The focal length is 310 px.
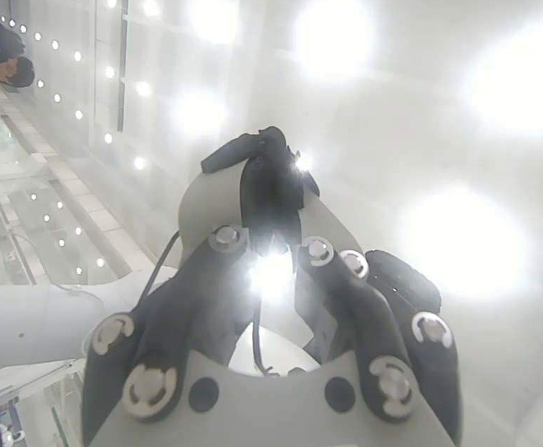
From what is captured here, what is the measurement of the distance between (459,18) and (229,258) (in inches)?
201.11

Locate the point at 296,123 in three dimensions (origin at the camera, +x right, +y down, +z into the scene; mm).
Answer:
(419, -1688, 4974)

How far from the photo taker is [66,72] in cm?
775.2

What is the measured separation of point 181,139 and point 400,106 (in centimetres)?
429.6

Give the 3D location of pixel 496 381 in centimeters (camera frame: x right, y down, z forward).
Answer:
(310.2, 209.9, 469.0)

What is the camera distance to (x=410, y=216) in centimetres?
459.9

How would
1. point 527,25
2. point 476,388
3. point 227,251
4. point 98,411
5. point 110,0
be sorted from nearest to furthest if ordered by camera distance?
point 98,411 < point 227,251 < point 527,25 < point 476,388 < point 110,0

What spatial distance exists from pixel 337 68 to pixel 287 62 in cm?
85.8

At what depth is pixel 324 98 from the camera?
4636mm

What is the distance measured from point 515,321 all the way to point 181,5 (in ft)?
24.666

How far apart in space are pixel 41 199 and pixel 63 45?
399.6cm

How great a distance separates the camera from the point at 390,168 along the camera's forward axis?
4514mm

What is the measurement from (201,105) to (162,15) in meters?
2.068

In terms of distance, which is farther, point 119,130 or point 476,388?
point 119,130

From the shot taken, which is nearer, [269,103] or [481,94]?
[481,94]

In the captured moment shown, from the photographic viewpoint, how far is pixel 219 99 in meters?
5.614

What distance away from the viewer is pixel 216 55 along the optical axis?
540.6 centimetres

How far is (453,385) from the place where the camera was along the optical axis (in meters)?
0.068

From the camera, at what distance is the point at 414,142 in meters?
4.256

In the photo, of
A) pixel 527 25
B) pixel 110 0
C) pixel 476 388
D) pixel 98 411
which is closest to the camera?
pixel 98 411

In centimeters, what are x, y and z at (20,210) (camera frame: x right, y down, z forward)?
(-622.5, -42.9, 807.2)

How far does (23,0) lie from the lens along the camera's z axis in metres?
7.718

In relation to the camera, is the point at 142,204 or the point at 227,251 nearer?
the point at 227,251
